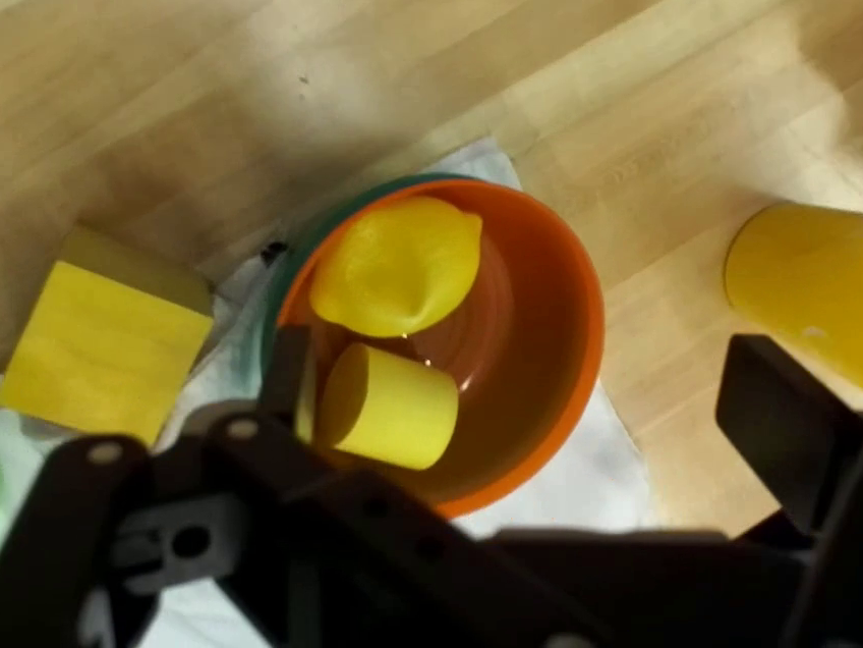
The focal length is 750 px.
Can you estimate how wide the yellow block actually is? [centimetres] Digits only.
5.0

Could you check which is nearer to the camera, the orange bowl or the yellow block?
yellow block

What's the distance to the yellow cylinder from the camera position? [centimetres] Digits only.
26.0

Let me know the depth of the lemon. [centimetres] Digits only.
24.4

